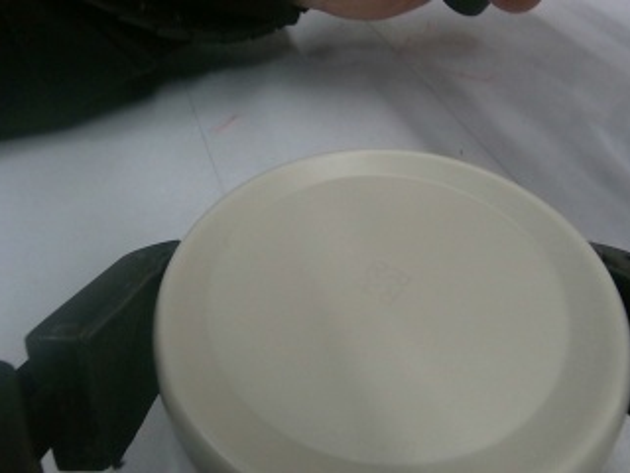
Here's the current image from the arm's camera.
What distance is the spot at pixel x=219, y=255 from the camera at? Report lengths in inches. 3.0
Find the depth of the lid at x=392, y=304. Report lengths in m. 0.069
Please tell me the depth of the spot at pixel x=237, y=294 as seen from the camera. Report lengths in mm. 71
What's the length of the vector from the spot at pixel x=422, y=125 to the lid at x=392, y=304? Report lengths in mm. 111
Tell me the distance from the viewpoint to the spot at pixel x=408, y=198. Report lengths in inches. 3.3
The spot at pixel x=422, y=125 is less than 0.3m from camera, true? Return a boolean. True
